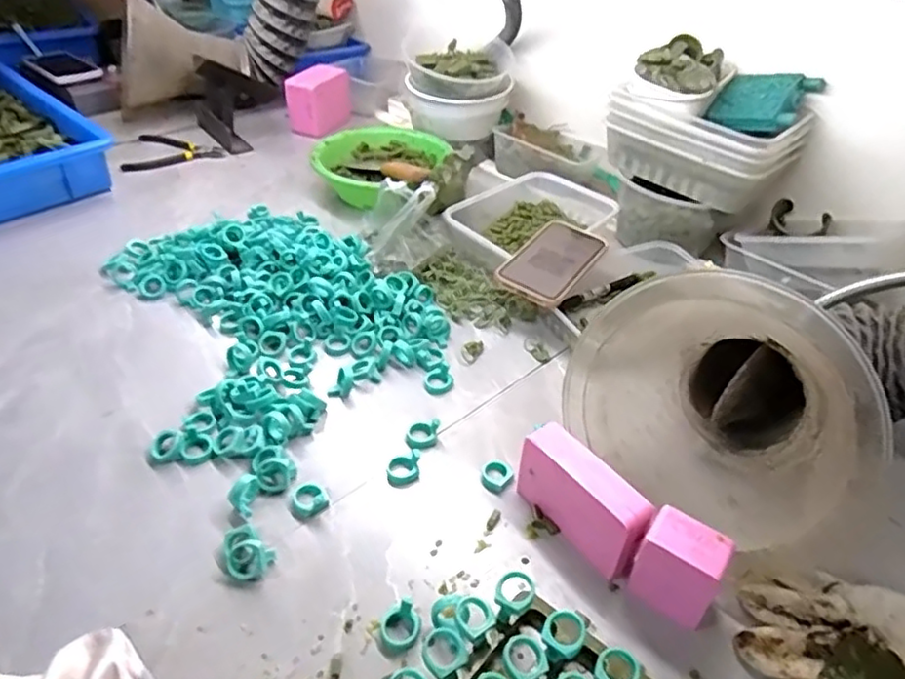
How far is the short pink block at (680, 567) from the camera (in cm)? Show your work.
Endpoints: (704, 523), (656, 611)
Real size ≈ 7.1 cm
Size in the image = √((704 − 656)² + (611 − 523)²) = 100 px
Focal length ≈ 650 px
Depth = focal length × real size / size in the image = 650 × 7.1 / 100 = 46.1 cm
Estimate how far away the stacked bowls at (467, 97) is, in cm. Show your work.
Endpoints: (443, 33), (443, 139)
Real size ≈ 16.6 cm
Size in the image = 139 − 33 = 106 px
Depth = focal length × real size / size in the image = 650 × 16.6 / 106 = 101.8 cm
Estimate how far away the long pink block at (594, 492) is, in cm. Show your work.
Endpoints: (524, 439), (635, 548)
Real size ≈ 12.2 cm
Size in the image = √((635 − 524)² + (548 − 439)²) = 156 px
Depth = focal length × real size / size in the image = 650 × 12.2 / 156 = 50.8 cm
